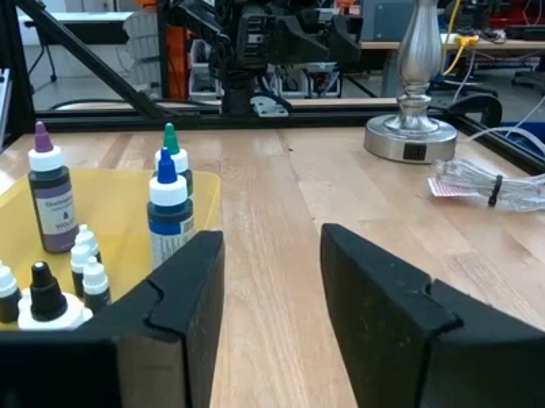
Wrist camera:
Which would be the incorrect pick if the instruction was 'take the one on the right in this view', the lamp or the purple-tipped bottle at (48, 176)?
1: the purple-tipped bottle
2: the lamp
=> 1
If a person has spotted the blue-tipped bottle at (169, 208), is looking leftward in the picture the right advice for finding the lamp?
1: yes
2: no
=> 2
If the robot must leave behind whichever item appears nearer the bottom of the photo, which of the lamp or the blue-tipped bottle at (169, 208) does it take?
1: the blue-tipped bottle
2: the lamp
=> 2
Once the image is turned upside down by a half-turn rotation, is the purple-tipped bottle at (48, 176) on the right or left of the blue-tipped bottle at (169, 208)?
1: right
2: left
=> 1
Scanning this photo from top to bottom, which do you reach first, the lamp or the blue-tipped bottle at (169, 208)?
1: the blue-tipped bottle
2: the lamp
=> 2
